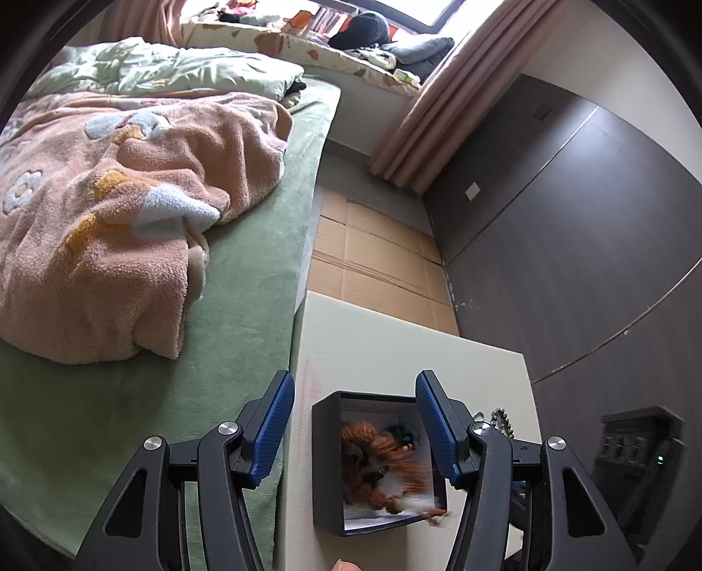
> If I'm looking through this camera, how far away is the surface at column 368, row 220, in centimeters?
Roughly 130.3 cm from the viewpoint.
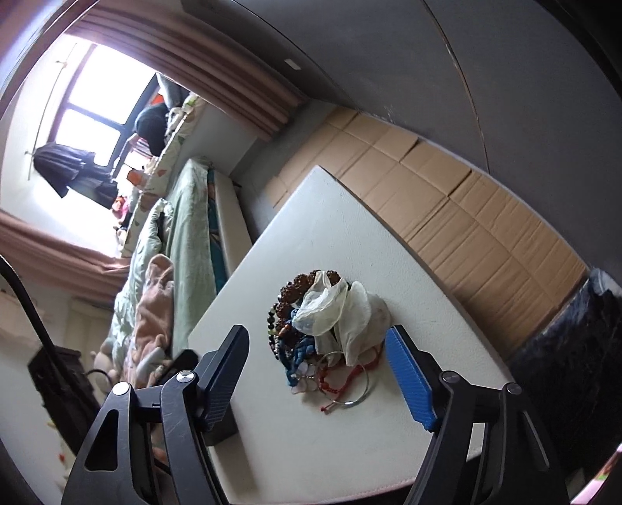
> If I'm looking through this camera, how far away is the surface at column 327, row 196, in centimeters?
Roughly 28.4 cm from the viewpoint.
